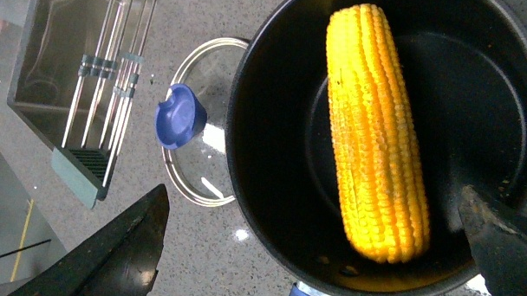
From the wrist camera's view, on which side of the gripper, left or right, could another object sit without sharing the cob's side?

Left

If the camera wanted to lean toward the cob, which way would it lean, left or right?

Right

